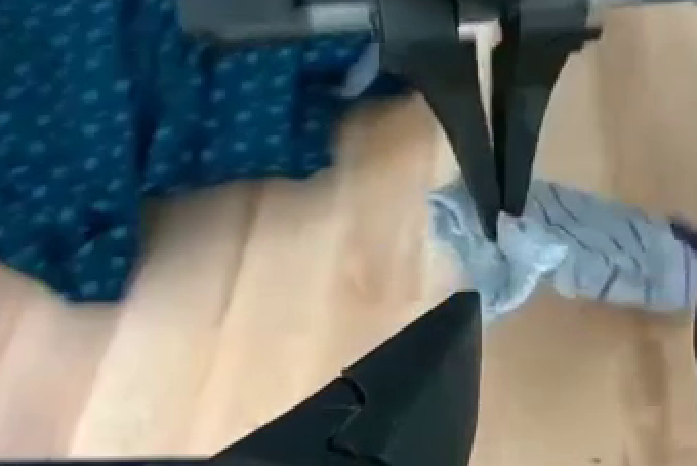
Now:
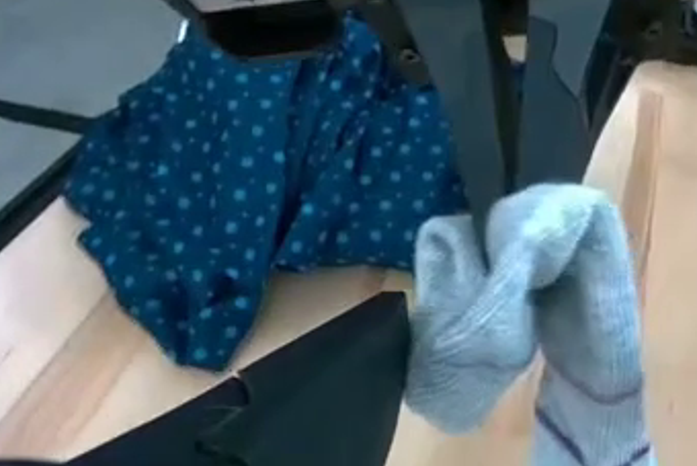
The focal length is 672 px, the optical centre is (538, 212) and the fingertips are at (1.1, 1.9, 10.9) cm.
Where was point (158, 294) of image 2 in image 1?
[33, 240]
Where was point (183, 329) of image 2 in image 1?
[68, 267]
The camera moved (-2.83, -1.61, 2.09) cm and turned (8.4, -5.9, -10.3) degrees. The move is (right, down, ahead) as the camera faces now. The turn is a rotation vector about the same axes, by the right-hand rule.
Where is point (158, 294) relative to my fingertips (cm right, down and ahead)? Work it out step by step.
In image 1: (33, 240)
Lens distortion: small
Corrected for the turn = (33, 240) rotated by (-8.4, 5.9, 10.3) degrees = (125, 254)
Shift in y = 254 - 294 = -40 px
Pixels from centre = 254 - 212 = 42 px
Depth = (focal length · move down - pixels from centre · move ahead) / shift = (672 · (-1.61) - 42 · 2.09) / (-40) = (-1081.92 - 87.78) / (-40) = -1169.7 / (-40) = 29.2 cm
Right of the camera ≈ -16.7 cm
Down from the camera ≈ 3.6 cm
From the fingertips = (right, down, depth) - fingertips = (-16.7, 3.6, 29.2) - (1.1, 1.9, 10.9) = (-17.8, 1.7, 18.3) cm
Between the fingers? no
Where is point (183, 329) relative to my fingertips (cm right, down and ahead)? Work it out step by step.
In image 1: (68, 267)
Lens distortion: small
Corrected for the turn = (68, 267) rotated by (-8.4, 5.9, 10.3) degrees = (148, 285)
Shift in y = 285 - 329 = -44 px
Pixels from centre = 285 - 212 = 73 px
Depth = (focal length · move down - pixels from centre · move ahead) / shift = (672 · (-1.61) - 73 · 2.09) / (-44) = (-1081.92 - 152.57) / (-44) = -1234.49 / (-44) = 28.1 cm
Right of the camera = (x - centre x) · depth / focal length = (183 - 538) · 28.1 / 672 = -14.8 cm
Down from the camera = (y - centre y) · depth / focal length = (329 - 212) · 28.1 / 672 = 4.9 cm
From the fingertips = (right, down, depth) - fingertips = (-14.8, 4.9, 28.1) - (1.1, 1.9, 10.9) = (-15.9, 3.0, 17.2) cm
Between the fingers? no
